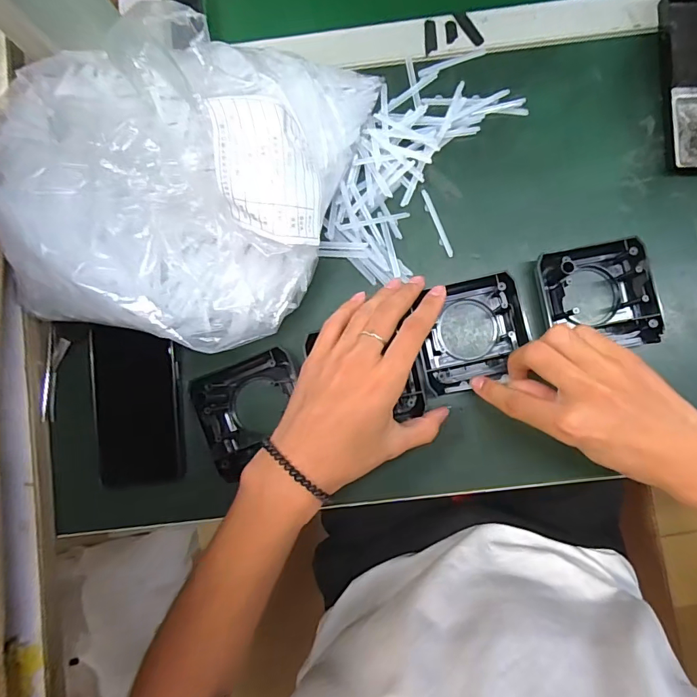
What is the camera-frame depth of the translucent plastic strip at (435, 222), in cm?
40.4
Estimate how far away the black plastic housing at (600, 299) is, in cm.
37.6
